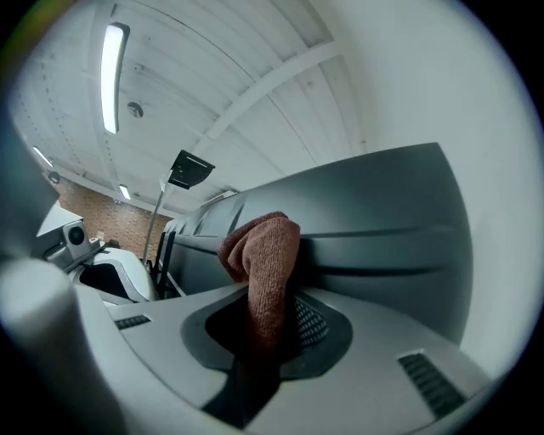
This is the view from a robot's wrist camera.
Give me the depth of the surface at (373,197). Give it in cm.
Around 9.4 cm.
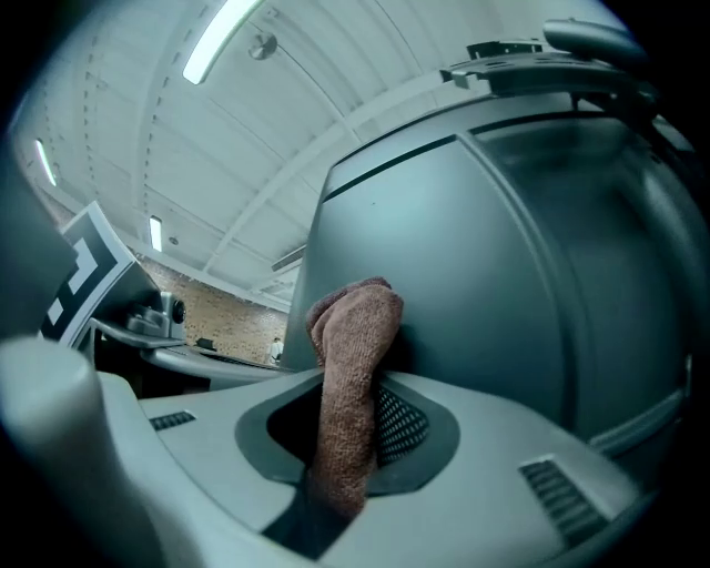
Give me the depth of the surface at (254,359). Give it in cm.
Around 345.7 cm.
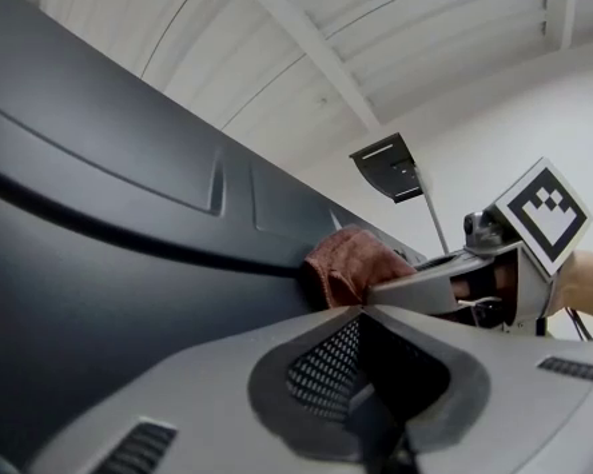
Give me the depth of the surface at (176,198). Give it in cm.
Around 11.2 cm.
